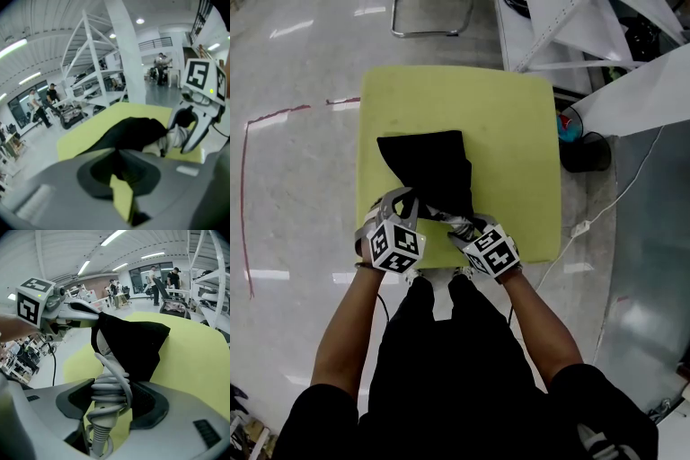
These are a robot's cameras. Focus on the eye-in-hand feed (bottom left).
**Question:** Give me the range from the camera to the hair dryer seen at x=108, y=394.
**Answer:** From the viewpoint of this photo, the hair dryer seen at x=108, y=394 is 0.07 m away.

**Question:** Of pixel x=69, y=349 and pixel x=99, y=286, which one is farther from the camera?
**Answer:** For pixel x=99, y=286 versus pixel x=69, y=349, the deeper object is pixel x=99, y=286.

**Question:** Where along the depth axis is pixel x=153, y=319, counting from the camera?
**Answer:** Along the camera's viewing axis, pixel x=153, y=319 is 0.36 m out.

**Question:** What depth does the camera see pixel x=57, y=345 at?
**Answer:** Pixel x=57, y=345 has a depth from the camera of 2.10 m.

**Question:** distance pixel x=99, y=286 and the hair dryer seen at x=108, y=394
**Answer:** A straight line from pixel x=99, y=286 to the hair dryer seen at x=108, y=394 would be 5.61 m long.

